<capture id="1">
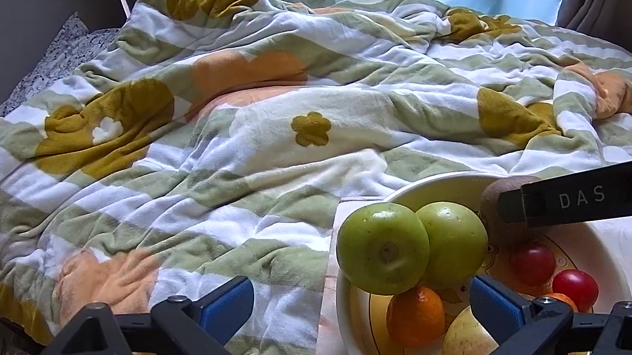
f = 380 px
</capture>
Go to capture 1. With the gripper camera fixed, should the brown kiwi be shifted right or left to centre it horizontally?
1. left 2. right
1.
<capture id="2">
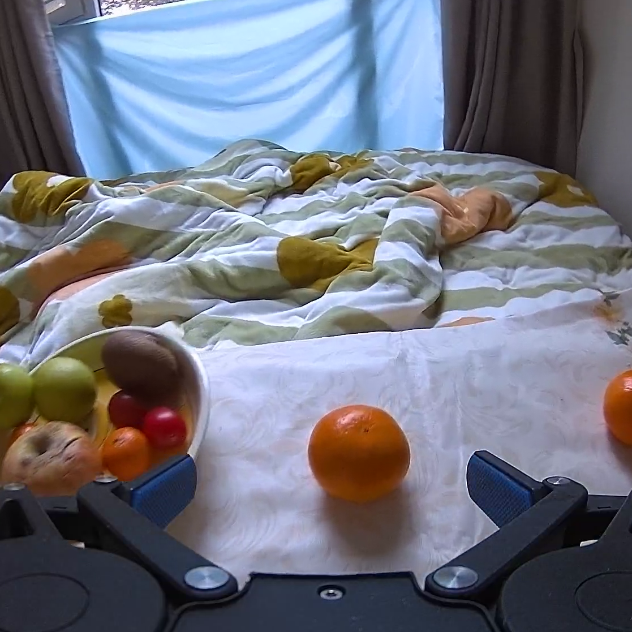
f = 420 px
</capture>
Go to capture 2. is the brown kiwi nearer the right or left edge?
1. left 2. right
1.
